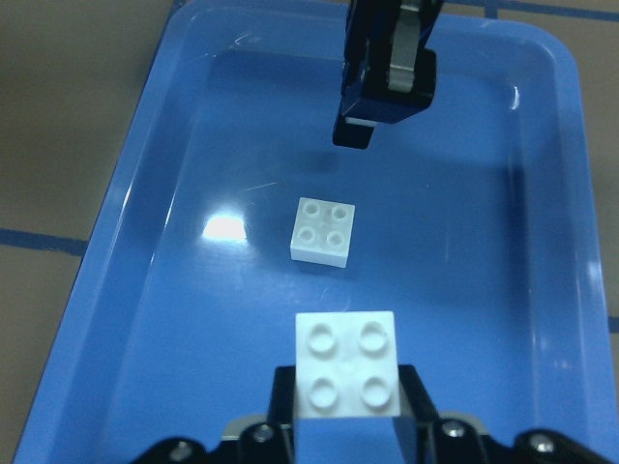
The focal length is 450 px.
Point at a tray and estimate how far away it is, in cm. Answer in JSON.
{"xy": [476, 234], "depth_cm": 26.5}
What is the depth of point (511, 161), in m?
0.284
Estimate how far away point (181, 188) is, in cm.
27.6
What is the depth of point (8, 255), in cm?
26.0
